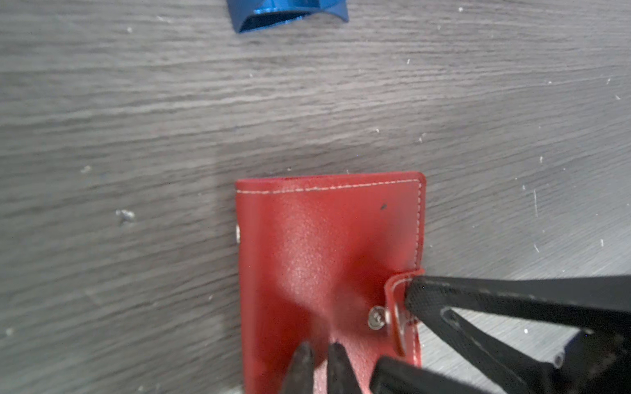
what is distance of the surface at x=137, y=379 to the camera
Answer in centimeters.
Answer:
About 8.5 cm.
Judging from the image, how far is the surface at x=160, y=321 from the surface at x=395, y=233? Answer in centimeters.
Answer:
About 8.5 cm.
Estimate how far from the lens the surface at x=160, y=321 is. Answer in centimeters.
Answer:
About 8.7 cm.
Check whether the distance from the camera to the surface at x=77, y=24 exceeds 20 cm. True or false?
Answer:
False.
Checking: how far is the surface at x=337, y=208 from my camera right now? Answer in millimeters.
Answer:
About 90 mm.
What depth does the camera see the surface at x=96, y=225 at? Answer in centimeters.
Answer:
About 7.8 cm.
